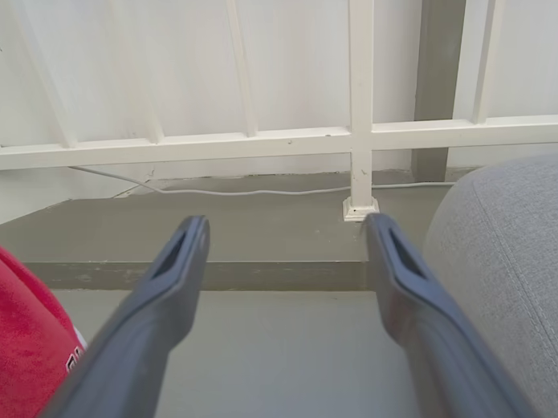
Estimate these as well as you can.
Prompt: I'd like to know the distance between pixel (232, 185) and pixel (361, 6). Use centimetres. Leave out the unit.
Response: 51.9

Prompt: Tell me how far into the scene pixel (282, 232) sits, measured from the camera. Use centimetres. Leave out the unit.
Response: 78.4

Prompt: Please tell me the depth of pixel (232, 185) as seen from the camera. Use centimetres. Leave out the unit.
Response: 97.3

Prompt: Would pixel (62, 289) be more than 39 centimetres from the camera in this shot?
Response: yes

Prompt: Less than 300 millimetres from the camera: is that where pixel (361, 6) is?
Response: no

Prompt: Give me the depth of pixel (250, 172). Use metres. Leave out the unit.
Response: 1.028

